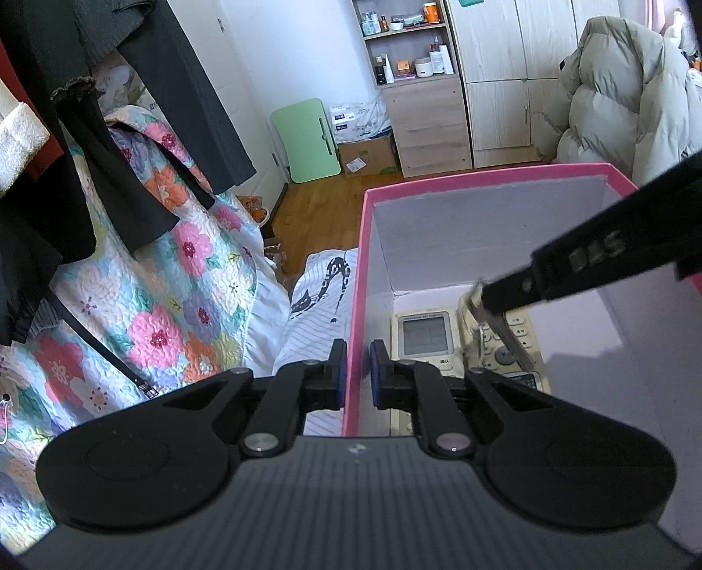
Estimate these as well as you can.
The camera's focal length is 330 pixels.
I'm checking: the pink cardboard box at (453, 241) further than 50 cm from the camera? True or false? False
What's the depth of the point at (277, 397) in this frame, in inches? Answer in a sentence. The point at (277, 397) has a depth from the camera of 3.0 in.
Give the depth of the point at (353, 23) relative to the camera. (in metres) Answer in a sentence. The distance between the lens and the point at (353, 23) is 1.591 m.
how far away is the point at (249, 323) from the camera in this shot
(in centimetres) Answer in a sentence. Relative to the camera, the point at (249, 323) sits at a depth of 104.8 cm.
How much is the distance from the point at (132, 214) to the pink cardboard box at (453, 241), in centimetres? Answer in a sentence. The vector from the point at (132, 214) to the pink cardboard box at (453, 241) has a length of 76.7 cm.
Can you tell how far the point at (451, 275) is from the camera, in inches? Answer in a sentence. From the lens, the point at (451, 275) is about 11.1 in away.
